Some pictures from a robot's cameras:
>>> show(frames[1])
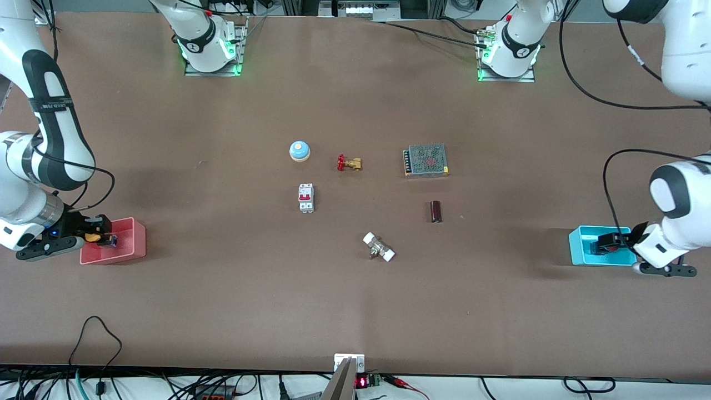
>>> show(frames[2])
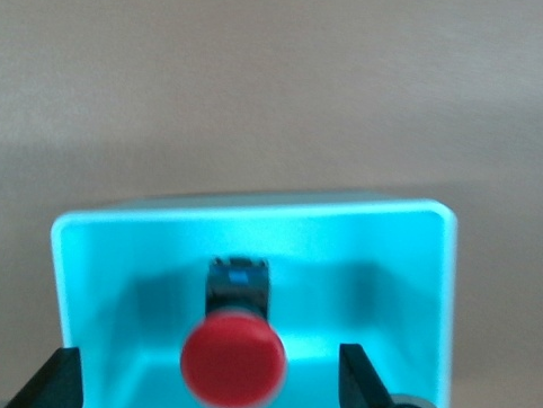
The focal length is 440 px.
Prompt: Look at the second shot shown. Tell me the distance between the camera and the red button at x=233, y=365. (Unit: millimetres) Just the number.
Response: 155

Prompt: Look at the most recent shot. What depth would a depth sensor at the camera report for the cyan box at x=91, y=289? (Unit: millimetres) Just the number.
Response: 178

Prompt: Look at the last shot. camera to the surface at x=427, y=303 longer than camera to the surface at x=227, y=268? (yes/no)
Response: no

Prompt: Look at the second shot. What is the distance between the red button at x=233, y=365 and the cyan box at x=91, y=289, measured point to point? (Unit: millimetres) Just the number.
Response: 69

